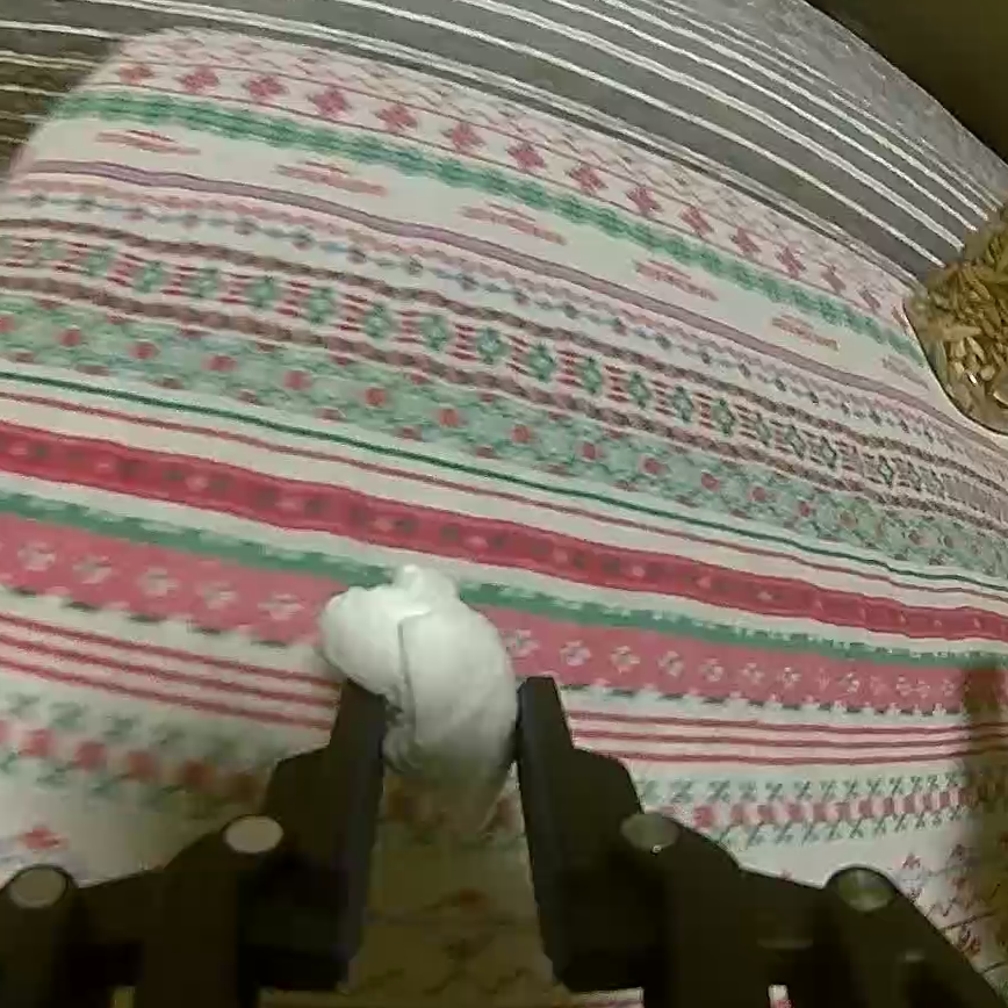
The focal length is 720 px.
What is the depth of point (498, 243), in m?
0.243
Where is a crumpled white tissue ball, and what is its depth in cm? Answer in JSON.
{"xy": [424, 676], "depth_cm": 10.8}
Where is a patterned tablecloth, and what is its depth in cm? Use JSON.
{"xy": [480, 397], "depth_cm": 20.5}
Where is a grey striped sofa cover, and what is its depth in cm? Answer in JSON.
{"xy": [247, 2], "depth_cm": 27.4}
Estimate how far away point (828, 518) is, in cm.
23.2
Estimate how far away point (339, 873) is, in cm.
7.0
